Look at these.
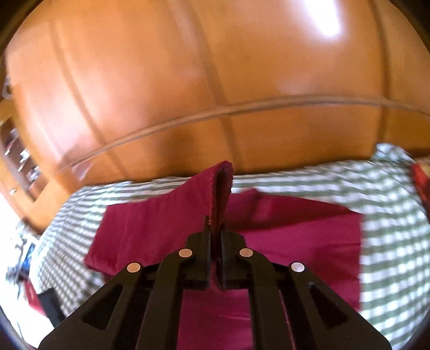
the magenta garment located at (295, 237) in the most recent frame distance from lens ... 20.0 centimetres
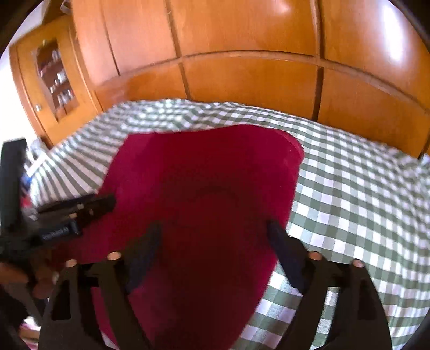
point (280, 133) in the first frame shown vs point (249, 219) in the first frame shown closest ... Point (249, 219) in the first frame shown
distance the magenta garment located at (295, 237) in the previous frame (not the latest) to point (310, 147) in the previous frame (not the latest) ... 22.4 centimetres
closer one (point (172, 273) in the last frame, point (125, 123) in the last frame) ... Point (172, 273) in the last frame
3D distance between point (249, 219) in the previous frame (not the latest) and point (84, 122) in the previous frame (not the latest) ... 57.9 centimetres
